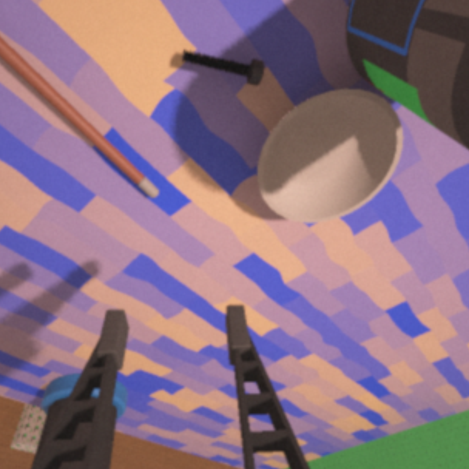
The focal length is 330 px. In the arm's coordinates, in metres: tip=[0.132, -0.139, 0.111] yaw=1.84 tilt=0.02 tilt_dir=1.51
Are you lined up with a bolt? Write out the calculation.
Bolt: at (229, 65)
Going straight down, the gripper lands at: (177, 183)
Offset right in the picture ~ 0.029 m
Offset up in the picture ~ 0.068 m
Picture right, in the arm's axes = (cos(yaw), sin(yaw)) = (cos(1.84), sin(1.84)) = (-0.266, 0.964)
Picture up, in the arm's axes = (-sin(yaw), cos(yaw)) = (-0.964, -0.266)
Move = offset right * picture right + offset up * picture up = 0.029 * (-0.266, 0.964) + 0.068 * (-0.964, -0.266) = (-0.073, 0.010) m
Target = tip + move = (0.132, -0.139) + (-0.073, 0.010) = (0.059, -0.129) m
Length of the move = sqrt((-0.073)**2 + 0.010**2) = 0.074 m
Lined up (within 0.02 m)? 0.074 >= 0.02, so no
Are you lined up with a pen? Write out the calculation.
Pen: at (34, 79)
Going straight down, the gripper lands at: (177, 183)
Offset right in the picture ~ -0.065 m
Offset up in the picture ~ 0.064 m
Picture right, in the arm's axes = (cos(yaw), sin(yaw)) = (cos(1.84), sin(1.84)) = (-0.266, 0.964)
Picture up, in the arm's axes = (-sin(yaw), cos(yaw)) = (-0.964, -0.266)
Move = offset right * picture right + offset up * picture up = -0.065 * (-0.266, 0.964) + 0.064 * (-0.964, -0.266) = (-0.044, -0.080) m
Target = tip + move = (0.132, -0.139) + (-0.044, -0.080) = (0.088, -0.219) m
Length of the move = sqrt((-0.044)**2 + (-0.080)**2) = 0.091 m
Lined up (within 0.02 m)? 0.091 >= 0.02, so no
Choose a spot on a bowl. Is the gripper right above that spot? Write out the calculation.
Bowl: at (329, 155)
Going straight down, the gripper lands at: (177, 183)
Offset right in the picture ~ 0.092 m
Offset up in the picture ~ 0.017 m
Picture right, in the arm's axes = (cos(yaw), sin(yaw)) = (cos(1.84), sin(1.84)) = (-0.266, 0.964)
Picture up, in the arm's axes = (-sin(yaw), cos(yaw)) = (-0.964, -0.266)
Move = offset right * picture right + offset up * picture up = 0.092 * (-0.266, 0.964) + 0.017 * (-0.964, -0.266) = (-0.041, 0.084) m
Target = tip + move = (0.132, -0.139) + (-0.041, 0.084) = (0.091, -0.055) m
Length of the move = sqrt((-0.041)**2 + 0.084**2) = 0.093 m
Lined up (within 0.02 m)? 0.093 >= 0.02, so no
